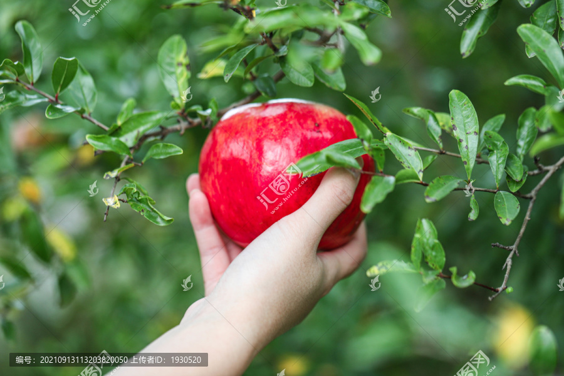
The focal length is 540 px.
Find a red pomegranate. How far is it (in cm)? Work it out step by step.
Location: (266, 165)
Edge pixels: (200, 182), (367, 155)
Size in pixels = sqrt((367 - 200)**2 + (182 - 155)**2) = 169 px
Real size ~ 9.4 cm
Distance from the camera = focal length * real size / size in pixels = 540 * 9.4 / 169 = 30.0 cm
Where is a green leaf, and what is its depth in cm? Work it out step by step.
Location: (464, 128)
Edge pixels: (457, 90), (469, 178)
Size in pixels = sqrt((469 - 457)**2 + (178 - 90)**2) = 89 px
Real size ~ 4.3 cm
Distance from the camera = focal length * real size / size in pixels = 540 * 4.3 / 89 = 26.1 cm
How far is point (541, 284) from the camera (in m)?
0.435
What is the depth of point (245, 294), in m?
0.281
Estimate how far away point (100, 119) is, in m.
0.420
